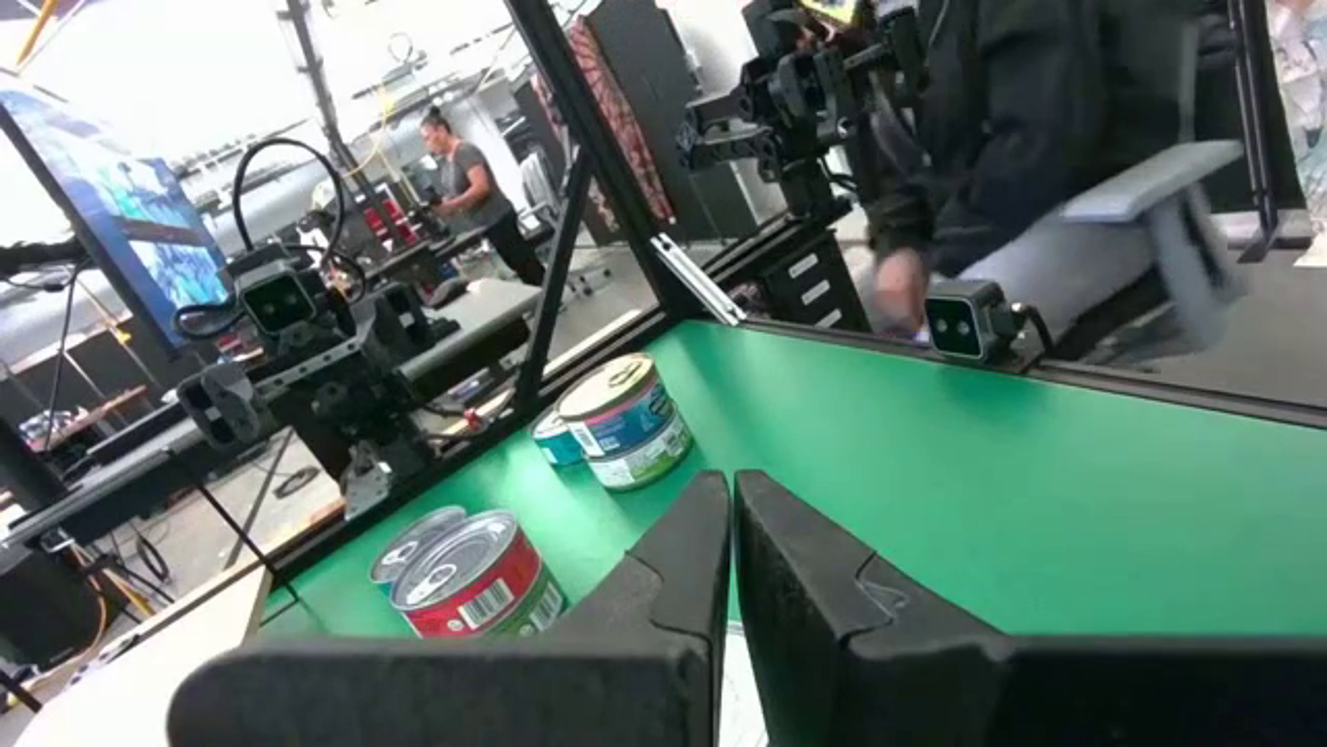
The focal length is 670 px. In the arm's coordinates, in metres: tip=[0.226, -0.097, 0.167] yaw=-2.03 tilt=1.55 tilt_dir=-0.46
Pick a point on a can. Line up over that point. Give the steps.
Can: pixel (467, 577)
Where the gripper would land: below the image
Gap right in the image ≈ -0.185 m
Gap up in the image ≈ 0.209 m
Image right, in the arm's axes = (cos(yaw), sin(yaw)) = (cos(-2.03), sin(-2.03)) = (-0.443, -0.896)
Image up, in the arm's axes = (-sin(yaw), cos(yaw)) = (0.896, -0.443)
Move = gap right · image right + gap up · image up = -0.185 · (-0.443, -0.896) + 0.209 · (0.896, -0.443) = (0.269, 0.073) m
Target = tip + move = (0.226, -0.097) + (0.269, 0.073) = (0.495, -0.024) m
Length of the move = √(0.269² + 0.073²) = 0.279 m
Lined up already (within 0.02 m)? 0.279 ≥ 0.02, so no
